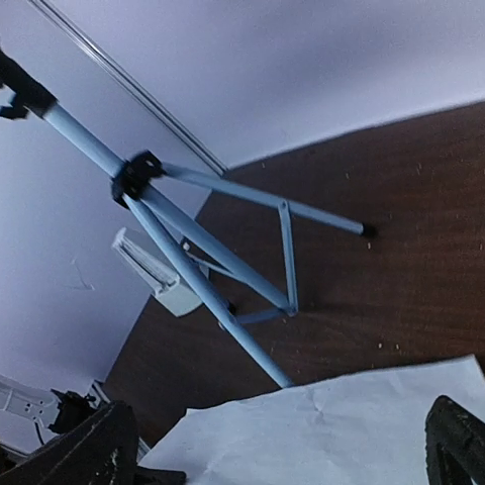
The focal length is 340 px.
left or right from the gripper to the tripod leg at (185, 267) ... left
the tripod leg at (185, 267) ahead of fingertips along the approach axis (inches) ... 8.2
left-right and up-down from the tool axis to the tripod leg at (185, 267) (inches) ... 3.3 left and 2.3 down
